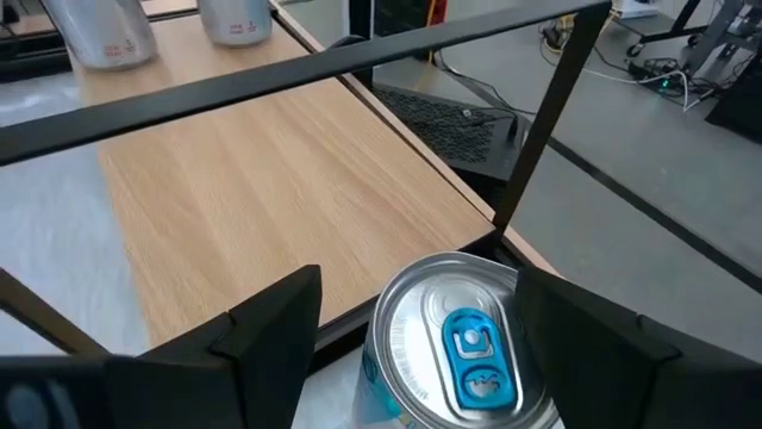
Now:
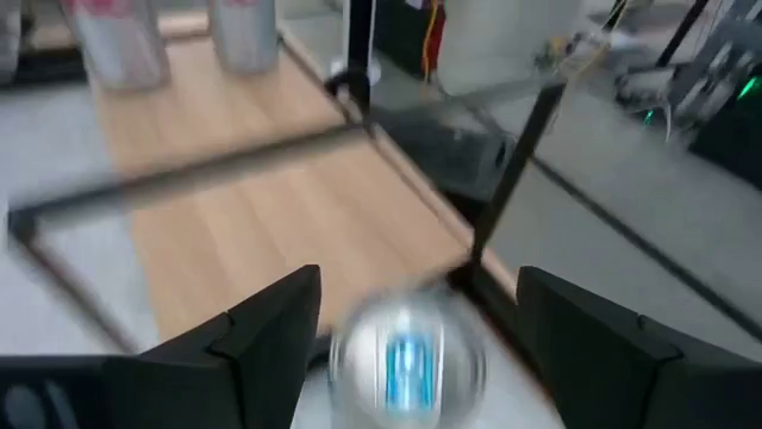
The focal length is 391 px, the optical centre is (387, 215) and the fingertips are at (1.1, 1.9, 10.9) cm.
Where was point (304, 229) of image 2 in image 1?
[309, 215]
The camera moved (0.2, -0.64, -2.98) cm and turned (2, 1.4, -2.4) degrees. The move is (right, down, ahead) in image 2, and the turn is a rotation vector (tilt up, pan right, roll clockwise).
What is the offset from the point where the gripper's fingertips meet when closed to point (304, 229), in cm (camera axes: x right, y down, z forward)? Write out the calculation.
In image 1: (309, 215)
Lens distortion: small
With the camera's turn undone = (309, 215) rotated by (-2, -1.4, 2.4) degrees = (299, 225)
Parallax in x = 299 − 304 = -5 px, too small to triangulate
Estimated depth ≈ 27.3 cm
Right of the camera = (x − centre x) × depth / focal length = (304 − 387) × 27.3 / 391 = -5.8 cm
Down from the camera = (y − centre y) × depth / focal length = (229 − 215) × 27.3 / 391 = 1.0 cm
From the fingertips = (right, down, depth) − fingertips = (-5.8, 1.0, 27.3) − (1.1, 1.9, 10.9) = (-6.9, -0.9, 16.4) cm
Between the fingers? no
